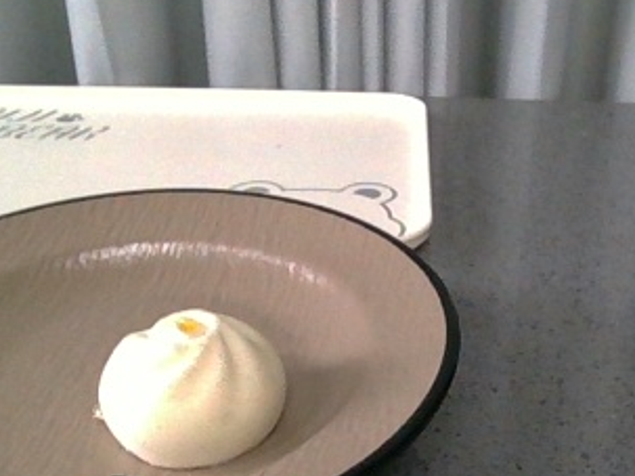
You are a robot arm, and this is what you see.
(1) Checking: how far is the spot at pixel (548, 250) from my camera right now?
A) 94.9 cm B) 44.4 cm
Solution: B
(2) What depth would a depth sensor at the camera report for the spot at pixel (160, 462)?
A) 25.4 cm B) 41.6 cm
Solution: A
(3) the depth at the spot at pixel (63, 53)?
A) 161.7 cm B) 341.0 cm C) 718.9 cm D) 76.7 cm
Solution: D
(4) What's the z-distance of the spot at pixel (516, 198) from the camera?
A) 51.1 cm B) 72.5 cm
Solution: A
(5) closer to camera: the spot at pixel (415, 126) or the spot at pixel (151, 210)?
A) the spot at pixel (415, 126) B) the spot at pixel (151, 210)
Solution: B
